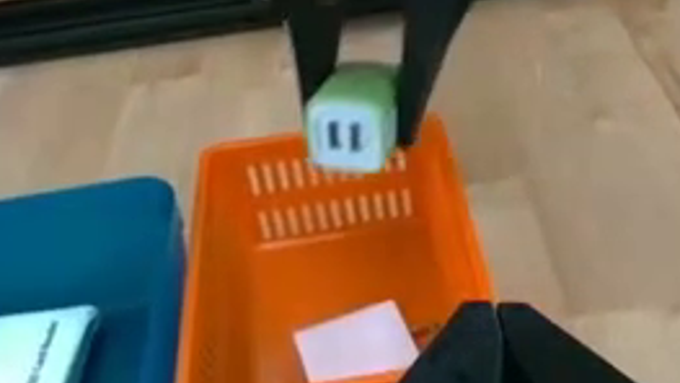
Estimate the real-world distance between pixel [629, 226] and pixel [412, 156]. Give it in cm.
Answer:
Looks like 10.8 cm.
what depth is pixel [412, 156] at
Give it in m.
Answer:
Looks like 0.393 m.
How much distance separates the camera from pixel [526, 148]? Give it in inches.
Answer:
It's about 17.6 in away.
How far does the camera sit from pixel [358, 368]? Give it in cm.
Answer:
It's 31.0 cm away.
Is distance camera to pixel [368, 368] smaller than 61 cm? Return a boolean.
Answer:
True
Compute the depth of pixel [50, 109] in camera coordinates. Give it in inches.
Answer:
Around 21.8 in.
